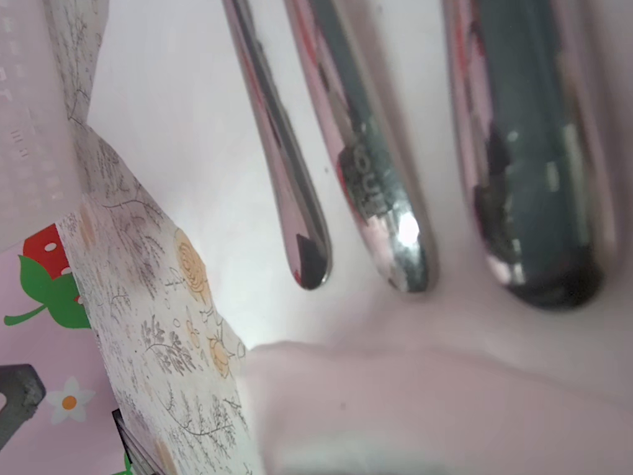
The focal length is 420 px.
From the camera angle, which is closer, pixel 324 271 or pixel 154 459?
pixel 324 271

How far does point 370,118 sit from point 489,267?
0.100 feet

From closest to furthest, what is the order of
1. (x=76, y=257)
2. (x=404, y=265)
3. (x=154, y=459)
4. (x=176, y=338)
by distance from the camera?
(x=404, y=265)
(x=176, y=338)
(x=154, y=459)
(x=76, y=257)

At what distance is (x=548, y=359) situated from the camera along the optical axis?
60 millimetres

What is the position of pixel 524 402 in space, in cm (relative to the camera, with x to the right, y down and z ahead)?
(3.1, 2.3, 6.2)

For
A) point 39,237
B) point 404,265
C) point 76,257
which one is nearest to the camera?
point 404,265

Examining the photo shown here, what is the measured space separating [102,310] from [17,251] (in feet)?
0.839

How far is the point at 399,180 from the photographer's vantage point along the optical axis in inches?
2.84

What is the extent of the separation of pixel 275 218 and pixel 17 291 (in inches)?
23.72

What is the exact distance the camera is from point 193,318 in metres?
0.184

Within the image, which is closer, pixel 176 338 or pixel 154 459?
pixel 176 338

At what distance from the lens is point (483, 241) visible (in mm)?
61

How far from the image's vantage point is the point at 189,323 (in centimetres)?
19.3

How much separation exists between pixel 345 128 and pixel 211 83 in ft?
0.173

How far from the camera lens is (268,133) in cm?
10.0

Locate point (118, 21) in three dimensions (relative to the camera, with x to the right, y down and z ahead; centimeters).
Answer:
(-7.4, -7.4, 15.9)

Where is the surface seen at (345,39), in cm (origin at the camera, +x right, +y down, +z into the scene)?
(0.5, -3.1, 7.5)

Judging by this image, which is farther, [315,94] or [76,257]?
[76,257]

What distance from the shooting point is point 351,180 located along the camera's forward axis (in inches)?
3.21

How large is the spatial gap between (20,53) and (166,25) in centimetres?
17.4

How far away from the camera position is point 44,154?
0.268 m

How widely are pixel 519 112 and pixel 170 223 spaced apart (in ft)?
0.491

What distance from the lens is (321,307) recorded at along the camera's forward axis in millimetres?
100
